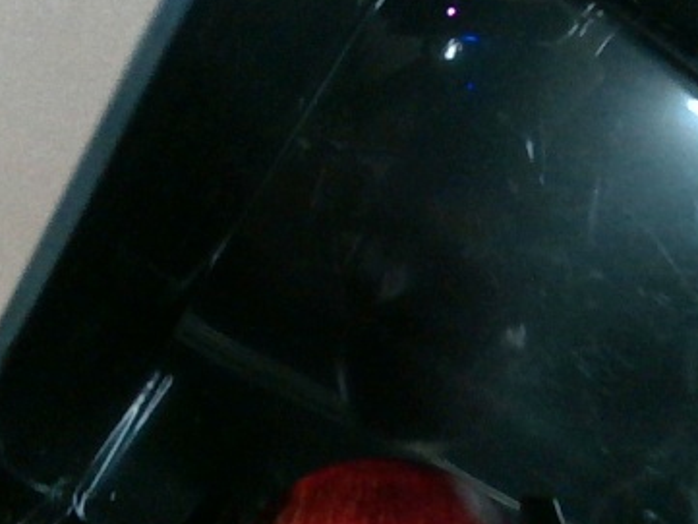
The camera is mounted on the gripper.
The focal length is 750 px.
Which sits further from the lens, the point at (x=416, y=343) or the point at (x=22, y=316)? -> The point at (x=416, y=343).
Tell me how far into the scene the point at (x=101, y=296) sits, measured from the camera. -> About 15 centimetres.
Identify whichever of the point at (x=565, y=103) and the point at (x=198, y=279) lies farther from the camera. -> The point at (x=198, y=279).
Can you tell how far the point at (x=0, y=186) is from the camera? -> About 22 centimetres.
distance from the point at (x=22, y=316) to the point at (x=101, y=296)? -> About 4 centimetres.
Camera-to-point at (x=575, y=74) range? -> About 18 centimetres.
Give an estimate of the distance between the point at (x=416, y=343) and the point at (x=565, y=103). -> About 8 centimetres.
